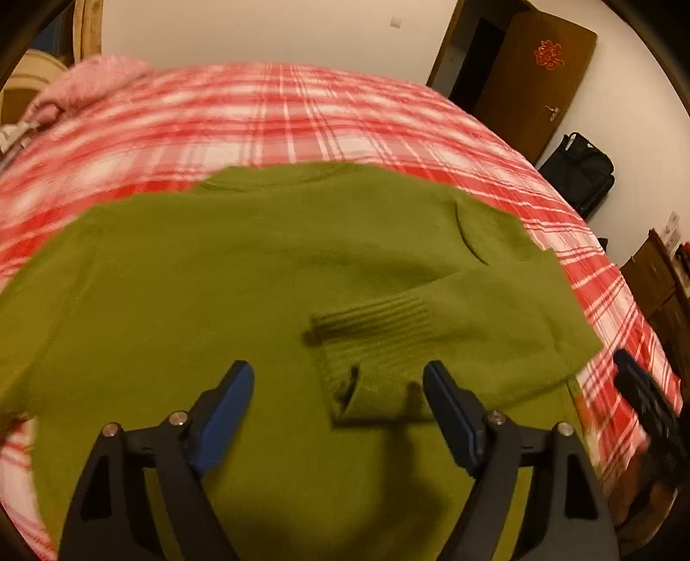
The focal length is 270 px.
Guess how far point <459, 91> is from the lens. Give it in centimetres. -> 258.2 centimetres
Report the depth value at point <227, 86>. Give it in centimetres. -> 41.7 centimetres
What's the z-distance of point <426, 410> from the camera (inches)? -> 4.7 inches
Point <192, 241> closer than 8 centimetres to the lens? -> no
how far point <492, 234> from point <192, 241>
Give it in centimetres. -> 25.3 centimetres
